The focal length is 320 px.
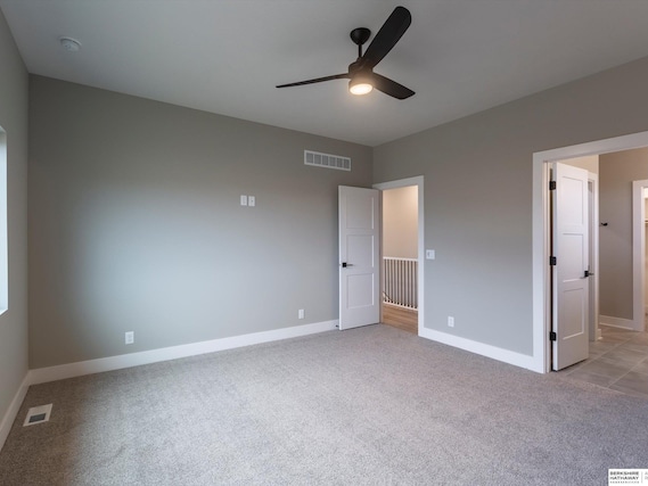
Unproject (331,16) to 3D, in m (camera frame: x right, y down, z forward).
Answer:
(0.05, -1.52, 2.16)

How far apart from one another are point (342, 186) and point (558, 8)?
3023mm

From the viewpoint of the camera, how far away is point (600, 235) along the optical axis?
5152 mm

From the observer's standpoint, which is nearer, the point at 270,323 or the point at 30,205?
the point at 30,205

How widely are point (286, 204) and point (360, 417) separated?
2792mm

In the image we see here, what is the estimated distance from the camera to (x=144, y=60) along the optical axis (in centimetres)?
265

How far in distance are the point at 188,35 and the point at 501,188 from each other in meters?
3.40

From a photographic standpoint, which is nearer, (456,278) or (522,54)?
(522,54)

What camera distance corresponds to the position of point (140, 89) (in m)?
3.16

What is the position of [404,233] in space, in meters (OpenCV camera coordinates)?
(1.73, -0.20, 7.06)

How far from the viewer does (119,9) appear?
2051 millimetres

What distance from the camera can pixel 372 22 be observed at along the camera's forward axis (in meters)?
2.22

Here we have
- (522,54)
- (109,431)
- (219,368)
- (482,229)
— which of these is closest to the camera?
(109,431)

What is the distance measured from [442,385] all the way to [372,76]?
2.68 m

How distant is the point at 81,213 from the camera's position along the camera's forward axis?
3045mm

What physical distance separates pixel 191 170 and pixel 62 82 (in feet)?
4.50

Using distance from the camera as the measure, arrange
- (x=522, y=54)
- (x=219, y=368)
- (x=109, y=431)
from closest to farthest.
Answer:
(x=109, y=431) < (x=522, y=54) < (x=219, y=368)

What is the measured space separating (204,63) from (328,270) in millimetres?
3035

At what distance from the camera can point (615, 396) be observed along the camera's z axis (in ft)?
9.37

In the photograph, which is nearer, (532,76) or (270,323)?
(532,76)

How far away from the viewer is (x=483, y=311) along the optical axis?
3.87 metres

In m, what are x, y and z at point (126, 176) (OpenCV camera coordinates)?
(-2.06, -0.69, 3.27)

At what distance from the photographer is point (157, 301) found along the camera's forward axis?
3425 millimetres
